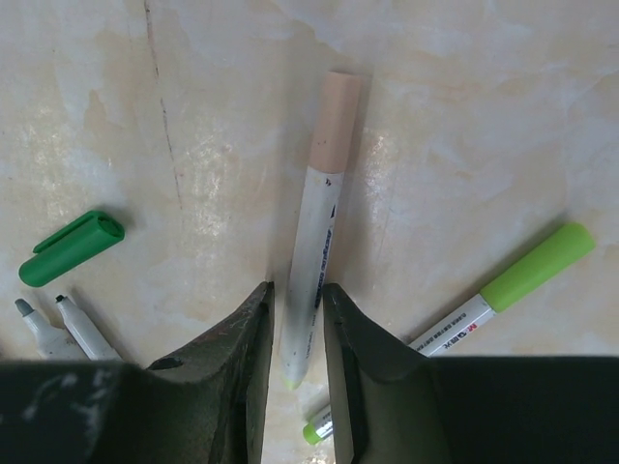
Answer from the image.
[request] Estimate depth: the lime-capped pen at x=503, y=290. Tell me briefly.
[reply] Close to 14.2 cm.
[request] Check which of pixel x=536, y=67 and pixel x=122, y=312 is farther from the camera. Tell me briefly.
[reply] The farther one is pixel x=122, y=312.
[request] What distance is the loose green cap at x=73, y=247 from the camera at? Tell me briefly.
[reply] That's 13.5 cm.
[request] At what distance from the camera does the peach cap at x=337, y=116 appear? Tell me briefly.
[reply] Depth: 12.1 cm.
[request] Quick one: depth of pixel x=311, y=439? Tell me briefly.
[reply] 17.4 cm.
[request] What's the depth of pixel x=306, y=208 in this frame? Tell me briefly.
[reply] 13.3 cm.
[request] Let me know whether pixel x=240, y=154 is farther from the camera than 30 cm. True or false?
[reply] false
